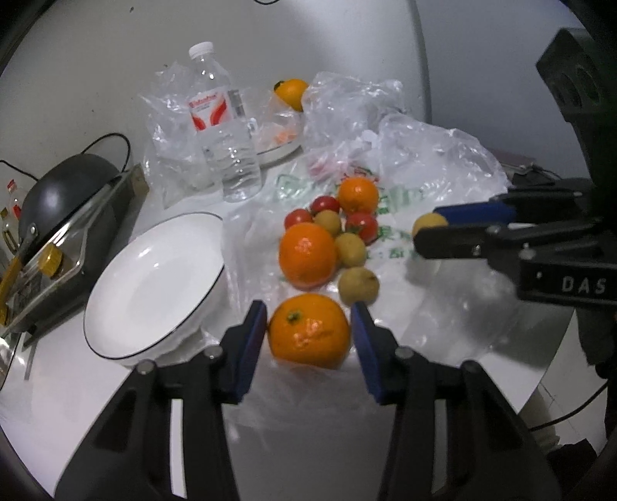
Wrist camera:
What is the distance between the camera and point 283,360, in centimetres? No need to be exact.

around 10 centimetres

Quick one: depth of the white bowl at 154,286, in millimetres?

around 195 millimetres

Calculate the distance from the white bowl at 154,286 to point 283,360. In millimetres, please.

around 167 millimetres

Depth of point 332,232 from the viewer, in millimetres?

around 196 millimetres

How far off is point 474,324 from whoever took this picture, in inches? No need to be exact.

around 5 inches

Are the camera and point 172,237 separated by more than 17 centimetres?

yes

